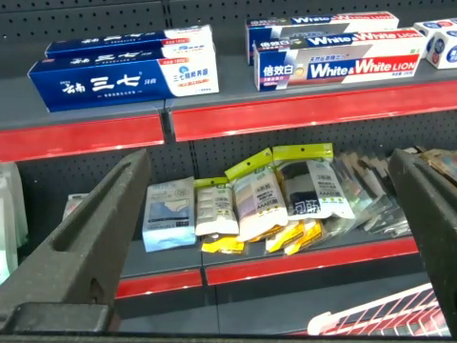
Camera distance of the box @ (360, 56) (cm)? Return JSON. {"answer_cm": 41.5}
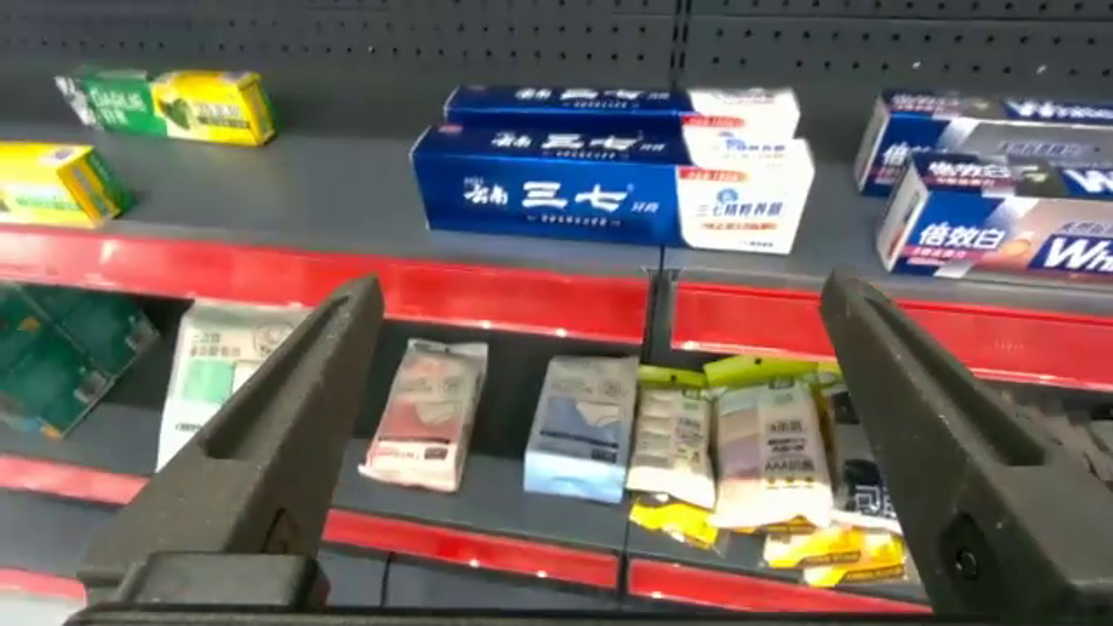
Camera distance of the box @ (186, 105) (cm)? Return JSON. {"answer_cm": 46.3}
